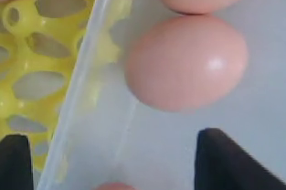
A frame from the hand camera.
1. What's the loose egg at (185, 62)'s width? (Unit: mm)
55 mm
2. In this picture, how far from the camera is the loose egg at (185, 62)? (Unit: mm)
192 mm
